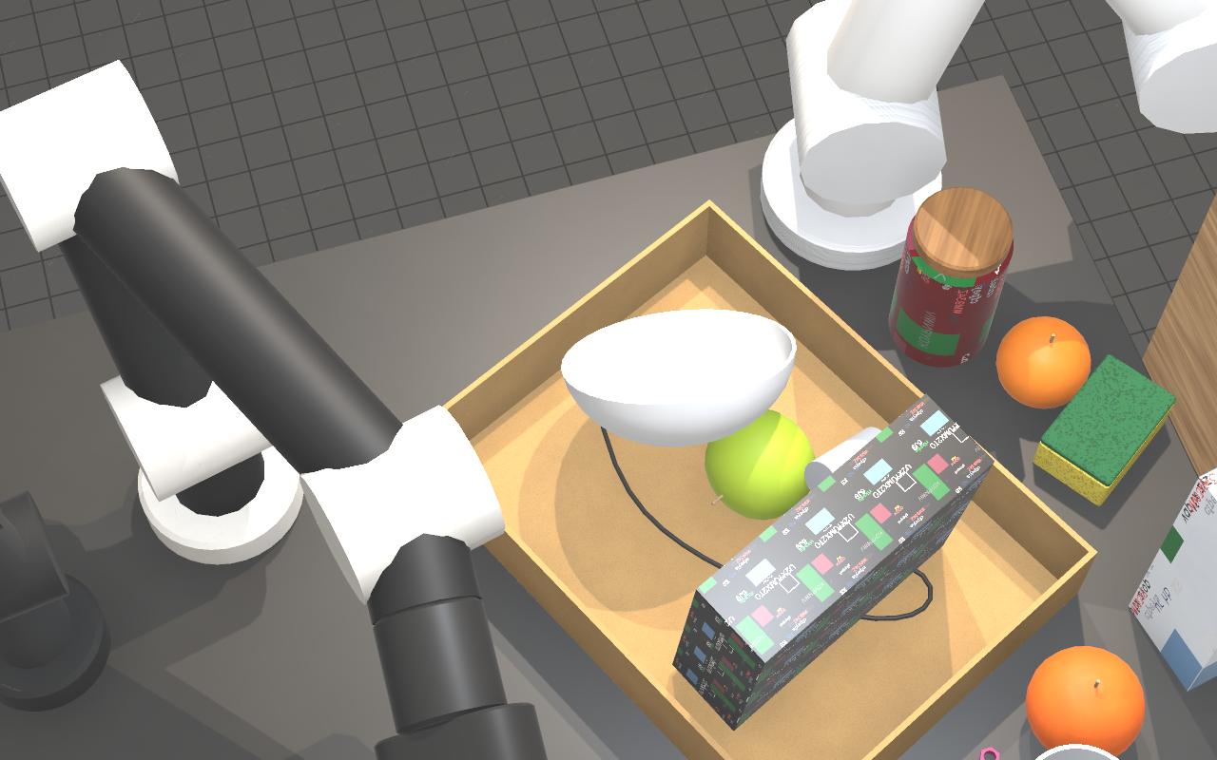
Operator: I'd like the distance from the camera to the jar seen at (951, 276). In feet, please.
Robot: 5.1 ft.
Operator: how much further back is the bowl seen at (680, 372) compared to the box seen at (828, 560)
In feet, please.
Robot: 0.7 ft.
Operator: How much distance separates the camera from point (482, 493), in feet?
Robot: 4.4 ft.
Operator: In this picture, how far from the camera is point (1177, 422), in feet?
Robot: 7.8 ft.
Operator: How far away from the viewer does point (332, 520) sit, in feet?
Robot: 4.3 ft.
Operator: Tell me how far into the scene the sponge seen at (1104, 429) sits, measured from the camera. In feet, please.
Robot: 5.3 ft.
Operator: Which would the camera see as farther away: point (820, 422) or point (1178, 418)?
Robot: Point (1178, 418).
Operator: Point (482, 493) is how far from the bowl seen at (680, 372), in feet?
Robot: 1.1 ft.
